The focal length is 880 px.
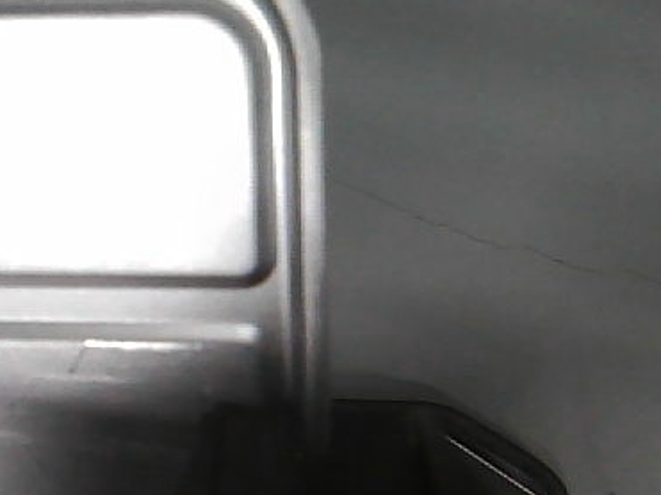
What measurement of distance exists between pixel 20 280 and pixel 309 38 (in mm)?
48

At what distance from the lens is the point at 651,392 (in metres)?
0.945

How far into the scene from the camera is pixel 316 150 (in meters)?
0.105

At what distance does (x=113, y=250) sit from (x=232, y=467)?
0.108 ft

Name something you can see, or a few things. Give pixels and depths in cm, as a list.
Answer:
- tray (4, 193): 10.9 cm

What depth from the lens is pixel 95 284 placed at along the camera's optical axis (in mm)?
111

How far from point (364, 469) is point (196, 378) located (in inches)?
1.10

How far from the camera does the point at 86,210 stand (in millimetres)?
109

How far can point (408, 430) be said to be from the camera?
0.102 m

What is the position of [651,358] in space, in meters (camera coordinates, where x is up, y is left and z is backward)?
(-0.117, -0.338, -0.945)

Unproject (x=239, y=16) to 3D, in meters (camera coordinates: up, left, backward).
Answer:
(0.026, 0.010, -0.100)

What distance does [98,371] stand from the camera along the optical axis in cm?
11.5

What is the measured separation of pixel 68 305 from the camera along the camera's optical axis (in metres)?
0.113

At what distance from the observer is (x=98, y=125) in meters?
0.106
